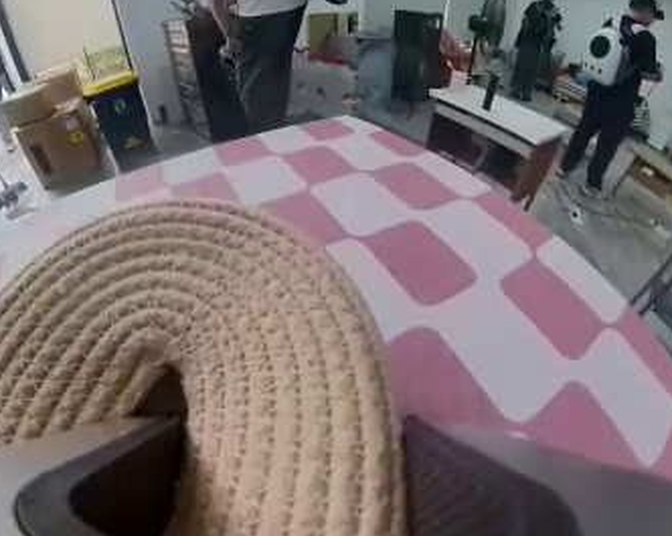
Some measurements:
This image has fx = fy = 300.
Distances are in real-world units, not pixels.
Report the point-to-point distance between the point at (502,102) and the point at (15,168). 3.61 metres
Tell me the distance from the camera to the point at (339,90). 2.28 metres
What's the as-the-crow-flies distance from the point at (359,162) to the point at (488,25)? 3.40 metres
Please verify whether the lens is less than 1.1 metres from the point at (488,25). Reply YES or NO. NO
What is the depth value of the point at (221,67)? 1.69 metres
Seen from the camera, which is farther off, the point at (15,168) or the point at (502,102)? The point at (15,168)
